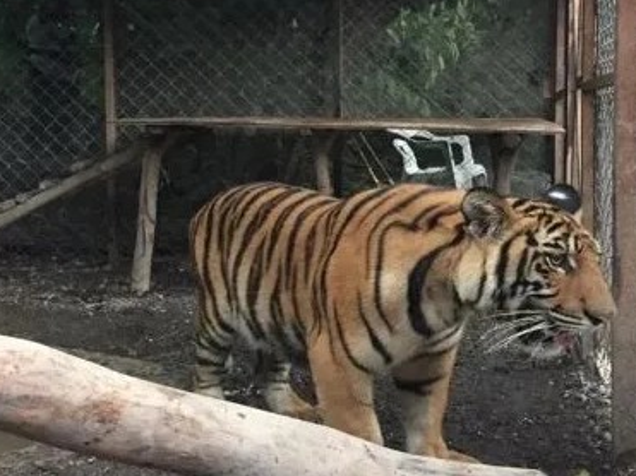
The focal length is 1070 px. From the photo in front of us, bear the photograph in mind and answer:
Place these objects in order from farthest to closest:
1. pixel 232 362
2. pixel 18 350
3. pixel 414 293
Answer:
pixel 232 362
pixel 414 293
pixel 18 350

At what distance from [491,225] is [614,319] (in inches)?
23.0

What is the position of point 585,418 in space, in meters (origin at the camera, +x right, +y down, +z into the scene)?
(1.04, 0.70, 4.18)

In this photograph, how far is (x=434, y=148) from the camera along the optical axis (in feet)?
23.7

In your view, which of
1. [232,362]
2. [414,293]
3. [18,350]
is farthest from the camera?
[232,362]

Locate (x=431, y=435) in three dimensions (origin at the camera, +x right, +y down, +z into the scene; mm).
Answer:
(369, 644, 3514)

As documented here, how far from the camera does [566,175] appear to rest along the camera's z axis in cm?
632

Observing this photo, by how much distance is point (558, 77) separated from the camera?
22.1 feet

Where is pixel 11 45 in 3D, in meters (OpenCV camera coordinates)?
(-2.18, -1.37, 7.63)

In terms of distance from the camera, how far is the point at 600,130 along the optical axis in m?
4.62

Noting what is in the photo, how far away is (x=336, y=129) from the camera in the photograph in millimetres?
6302

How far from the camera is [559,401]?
442 centimetres

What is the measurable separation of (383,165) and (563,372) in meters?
2.77

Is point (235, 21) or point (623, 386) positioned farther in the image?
point (235, 21)

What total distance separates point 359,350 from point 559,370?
6.22 ft

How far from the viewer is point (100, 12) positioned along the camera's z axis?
749 cm

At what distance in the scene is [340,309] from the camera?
333cm

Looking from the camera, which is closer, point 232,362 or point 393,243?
point 393,243

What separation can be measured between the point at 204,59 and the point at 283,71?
22.3 inches

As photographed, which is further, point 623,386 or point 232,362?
point 232,362

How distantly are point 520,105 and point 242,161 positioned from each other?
6.39ft

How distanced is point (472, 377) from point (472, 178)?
86.5 inches

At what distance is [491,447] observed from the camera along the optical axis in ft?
12.7
